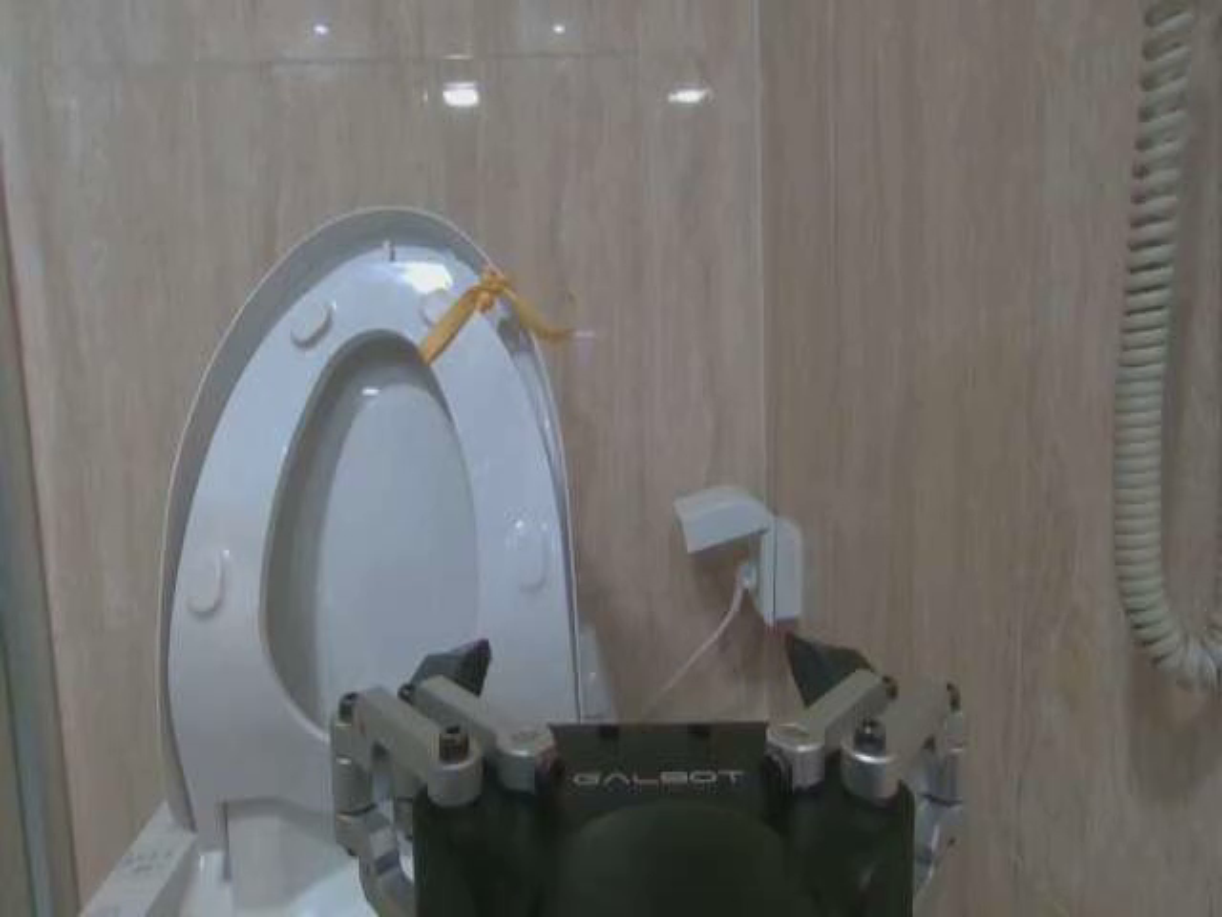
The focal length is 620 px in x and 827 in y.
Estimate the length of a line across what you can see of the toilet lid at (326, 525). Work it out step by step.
Physical size ≈ 35.9 cm
Edges: (166, 536), (566, 510)
Size in the image = sqrt((566 - 166)^2 + (536 - 510)^2) = 401 px
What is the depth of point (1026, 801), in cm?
41.0
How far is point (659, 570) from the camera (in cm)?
95.0
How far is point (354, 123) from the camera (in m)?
0.85
